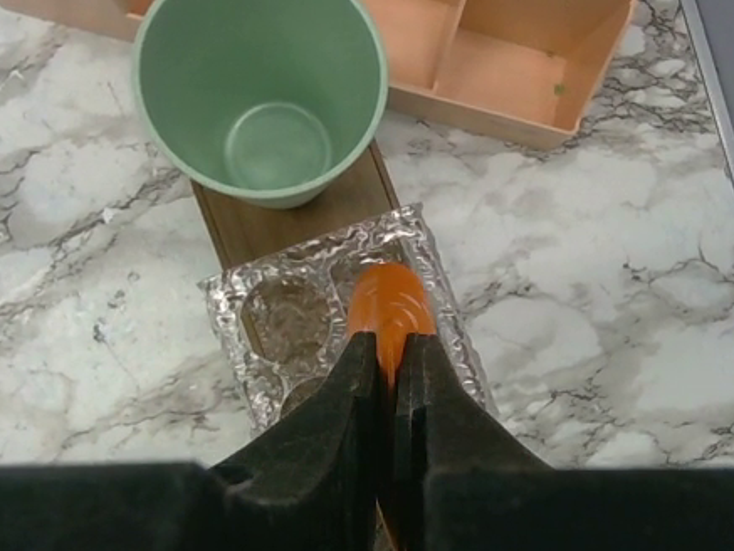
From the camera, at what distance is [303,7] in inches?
10.12

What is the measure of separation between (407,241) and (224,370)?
0.153m

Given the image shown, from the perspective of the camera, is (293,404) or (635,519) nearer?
(635,519)

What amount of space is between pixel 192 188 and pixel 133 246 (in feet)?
0.147

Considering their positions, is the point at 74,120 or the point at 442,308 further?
the point at 74,120

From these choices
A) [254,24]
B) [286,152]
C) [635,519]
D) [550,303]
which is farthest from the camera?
[550,303]

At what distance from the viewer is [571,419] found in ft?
1.294

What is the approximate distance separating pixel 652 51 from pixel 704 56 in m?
0.052

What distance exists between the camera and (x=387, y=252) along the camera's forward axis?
279mm

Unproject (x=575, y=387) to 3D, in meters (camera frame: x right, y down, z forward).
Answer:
(0.127, 0.068, 0.395)

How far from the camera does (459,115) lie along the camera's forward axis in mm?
371

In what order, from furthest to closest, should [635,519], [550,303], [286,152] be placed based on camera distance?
[550,303]
[286,152]
[635,519]

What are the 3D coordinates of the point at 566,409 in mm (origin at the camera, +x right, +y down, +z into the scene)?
(122, 81, 394)

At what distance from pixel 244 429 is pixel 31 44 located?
243 mm

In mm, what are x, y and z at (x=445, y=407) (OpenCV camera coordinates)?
(12, 20, 98)

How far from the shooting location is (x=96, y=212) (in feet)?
1.234

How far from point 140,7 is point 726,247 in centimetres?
37.3

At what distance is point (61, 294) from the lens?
1.223 ft

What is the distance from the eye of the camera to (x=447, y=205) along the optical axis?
0.392 meters

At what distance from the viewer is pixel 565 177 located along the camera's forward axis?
400 mm

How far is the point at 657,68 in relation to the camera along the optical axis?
408 mm

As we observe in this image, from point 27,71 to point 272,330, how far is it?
0.731ft

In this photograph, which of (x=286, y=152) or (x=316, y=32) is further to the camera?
(x=286, y=152)
